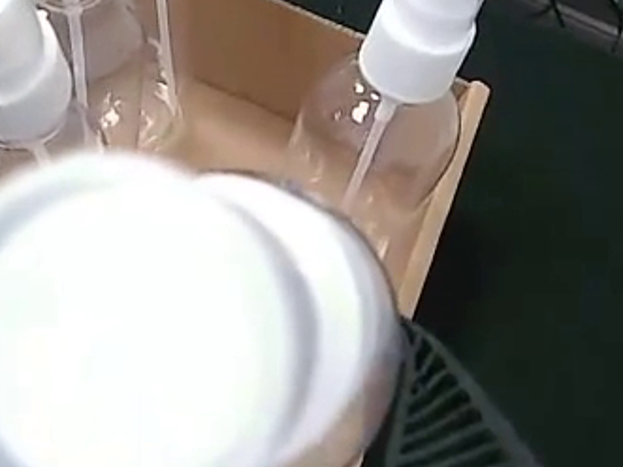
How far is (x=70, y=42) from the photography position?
202 mm

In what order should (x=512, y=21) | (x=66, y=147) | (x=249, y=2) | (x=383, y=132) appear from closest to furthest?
(x=66, y=147)
(x=383, y=132)
(x=249, y=2)
(x=512, y=21)

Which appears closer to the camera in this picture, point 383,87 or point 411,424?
point 411,424

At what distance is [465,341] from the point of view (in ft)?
0.941

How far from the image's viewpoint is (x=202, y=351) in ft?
0.230

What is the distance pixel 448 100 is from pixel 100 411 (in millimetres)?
160

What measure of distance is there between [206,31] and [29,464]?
251 mm

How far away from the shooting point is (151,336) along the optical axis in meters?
0.070

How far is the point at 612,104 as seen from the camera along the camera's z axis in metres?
0.358

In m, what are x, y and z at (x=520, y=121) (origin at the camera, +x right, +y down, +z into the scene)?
(0.081, -0.044, 0.344)

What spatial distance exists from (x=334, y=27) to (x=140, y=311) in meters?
0.228

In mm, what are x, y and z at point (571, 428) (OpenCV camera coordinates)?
(81, 61, 278)

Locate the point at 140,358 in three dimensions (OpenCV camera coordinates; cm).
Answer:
(-1.4, 1.0, 6.9)

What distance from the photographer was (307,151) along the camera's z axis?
0.756 feet

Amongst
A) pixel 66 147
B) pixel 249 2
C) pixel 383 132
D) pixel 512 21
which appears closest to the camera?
pixel 66 147

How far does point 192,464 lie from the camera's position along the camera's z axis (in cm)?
6.8

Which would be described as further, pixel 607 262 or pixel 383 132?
pixel 607 262

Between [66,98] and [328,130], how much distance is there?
0.243 feet

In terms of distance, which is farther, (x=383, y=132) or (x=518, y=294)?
(x=518, y=294)

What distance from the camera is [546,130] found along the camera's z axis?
34.4cm

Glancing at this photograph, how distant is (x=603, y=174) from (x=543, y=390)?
0.321 ft

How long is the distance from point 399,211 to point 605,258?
0.114 meters

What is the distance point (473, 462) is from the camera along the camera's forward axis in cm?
10.0
